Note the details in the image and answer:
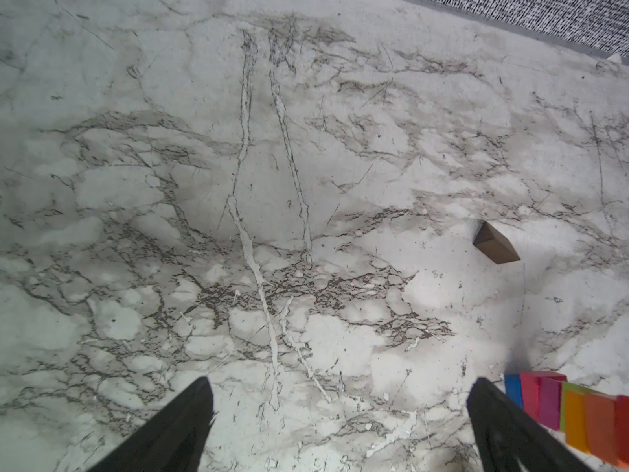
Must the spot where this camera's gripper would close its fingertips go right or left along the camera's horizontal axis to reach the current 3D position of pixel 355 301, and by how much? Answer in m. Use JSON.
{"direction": "right", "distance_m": 0.026}

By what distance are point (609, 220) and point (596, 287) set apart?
72 mm

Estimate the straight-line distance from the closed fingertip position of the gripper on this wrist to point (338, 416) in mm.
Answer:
128

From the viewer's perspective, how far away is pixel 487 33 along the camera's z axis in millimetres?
284

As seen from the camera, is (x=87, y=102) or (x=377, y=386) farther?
(x=87, y=102)

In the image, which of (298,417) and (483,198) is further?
(483,198)

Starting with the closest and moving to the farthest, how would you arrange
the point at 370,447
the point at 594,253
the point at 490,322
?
the point at 370,447, the point at 490,322, the point at 594,253

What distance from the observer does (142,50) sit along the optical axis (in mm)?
248

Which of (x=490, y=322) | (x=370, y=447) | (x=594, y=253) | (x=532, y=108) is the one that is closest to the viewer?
(x=370, y=447)

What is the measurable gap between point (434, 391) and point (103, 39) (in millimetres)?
390

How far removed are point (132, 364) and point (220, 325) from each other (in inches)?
2.41

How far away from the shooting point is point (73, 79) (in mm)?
238

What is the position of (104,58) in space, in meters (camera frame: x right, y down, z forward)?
(-0.174, -0.138, 0.243)

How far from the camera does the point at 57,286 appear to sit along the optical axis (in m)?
0.204

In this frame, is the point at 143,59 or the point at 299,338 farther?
the point at 143,59

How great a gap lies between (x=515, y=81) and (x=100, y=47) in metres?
0.402

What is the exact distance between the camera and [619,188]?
0.255 metres

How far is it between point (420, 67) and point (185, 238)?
27.2cm

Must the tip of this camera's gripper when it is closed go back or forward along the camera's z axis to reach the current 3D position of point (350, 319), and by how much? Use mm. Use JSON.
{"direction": "forward", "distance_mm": 118}

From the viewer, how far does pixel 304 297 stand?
8.36 inches

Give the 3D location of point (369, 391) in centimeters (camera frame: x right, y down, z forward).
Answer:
(4.4, 11.4, 20.0)

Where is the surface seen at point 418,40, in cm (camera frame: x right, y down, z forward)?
(11.1, -19.3, 27.4)

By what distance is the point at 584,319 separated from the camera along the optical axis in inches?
8.77

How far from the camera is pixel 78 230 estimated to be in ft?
0.698

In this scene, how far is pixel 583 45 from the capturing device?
0.294 metres

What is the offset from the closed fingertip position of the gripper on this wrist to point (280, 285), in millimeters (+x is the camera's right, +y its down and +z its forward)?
(-35, -16, 121)

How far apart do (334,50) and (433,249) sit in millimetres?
205
